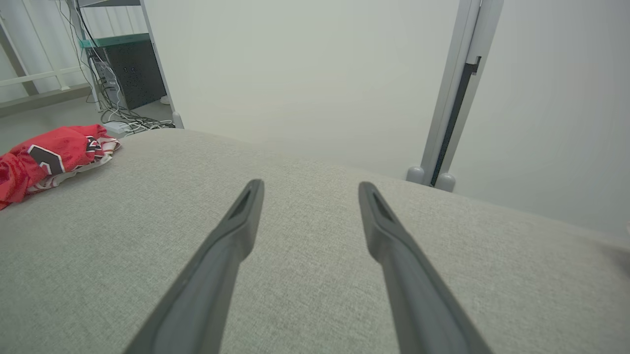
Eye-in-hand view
Find the depth of the point at column 199, row 17. In centimetres, please.
70.9 cm

Does this frame include the garment? True or false?
true

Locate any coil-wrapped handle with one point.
no coil-wrapped handle in this image

How far apart, point to point, are the point at column 382, row 315 and the pale partition wall near column 315, row 74? In centimetres, please.
56.9 cm

